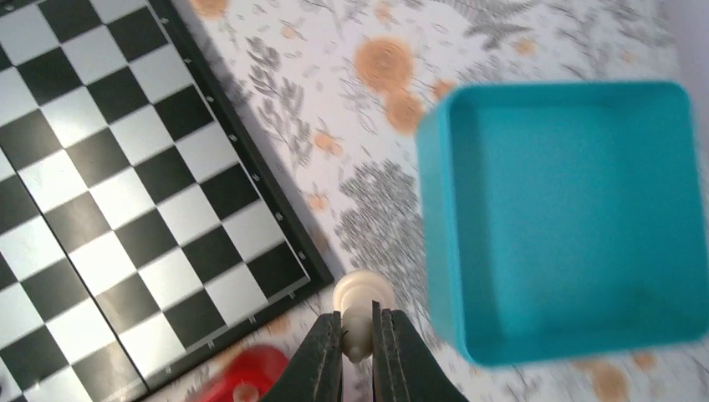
For this image, determine the depth of the surface at (533, 95).

Its depth is about 26.4cm.

Measure how far the surface at (533, 95) and the surface at (261, 172) are from each other.

I'd say 20.6cm.

How far away from the viewer does the surface at (351, 102) sit?

27.9cm, roughly.

Can you tell how far the surface at (219, 173) is from the camera?

24.8cm.

How much farther off is the surface at (588, 317) than the surface at (261, 172)?

The surface at (588, 317) is 3.8cm farther back.

Please report the distance between the lens and the surface at (212, 61).

Maybe 26.8cm.

what is distance of the surface at (29, 132) to the camera

Maybe 23.5cm.

